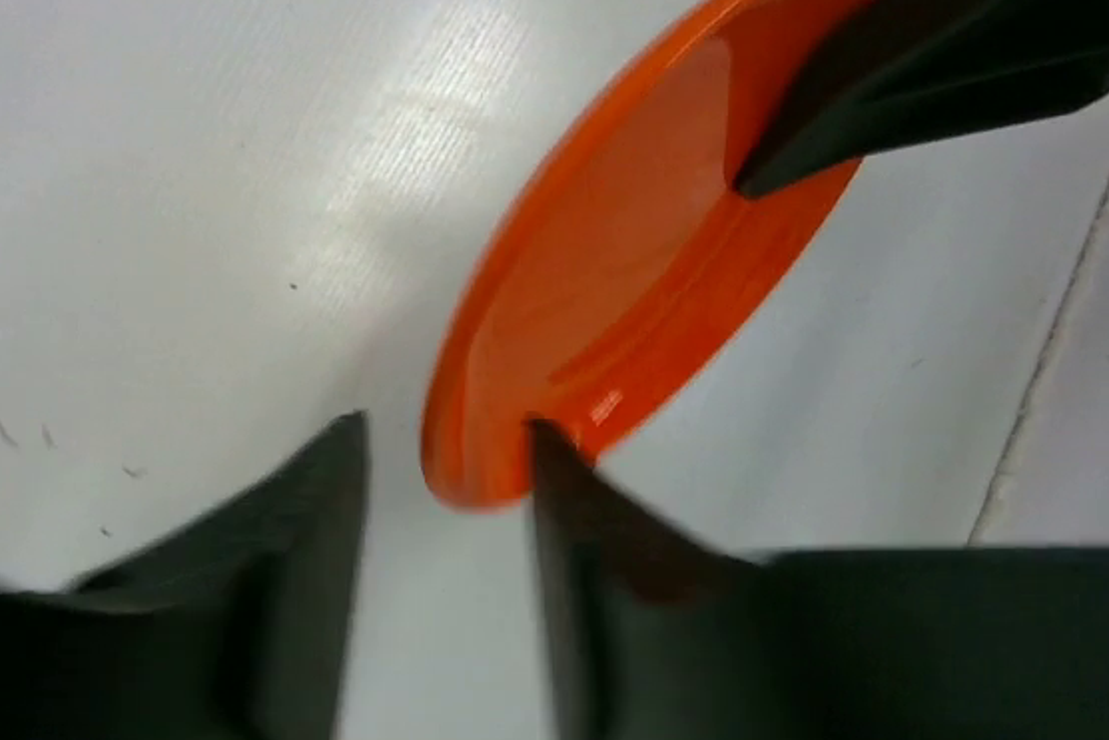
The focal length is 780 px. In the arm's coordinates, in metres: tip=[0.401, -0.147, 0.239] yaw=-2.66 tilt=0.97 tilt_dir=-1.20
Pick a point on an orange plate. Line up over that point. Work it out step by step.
Orange plate: pixel (629, 260)
Going straight down, the gripper lands at: (442, 436)
Gap right in the image ≈ 0.049 m
Gap up in the image ≈ 0.041 m
Image right, in the arm's axes = (cos(yaw), sin(yaw)) = (cos(-2.66), sin(-2.66)) = (-0.886, -0.463)
Image up, in the arm's axes = (-sin(yaw), cos(yaw)) = (0.463, -0.886)
Move = gap right * image right + gap up * image up = 0.049 * (-0.886, -0.463) + 0.041 * (0.463, -0.886) = (-0.024, -0.059) m
Target = tip + move = (0.401, -0.147) + (-0.024, -0.059) = (0.377, -0.206) m
Distance to move = sqrt((-0.024)^2 + (-0.059)^2) = 0.064 m
Lined up to begin with (within 0.02 m)? 0.064 >= 0.02, so no
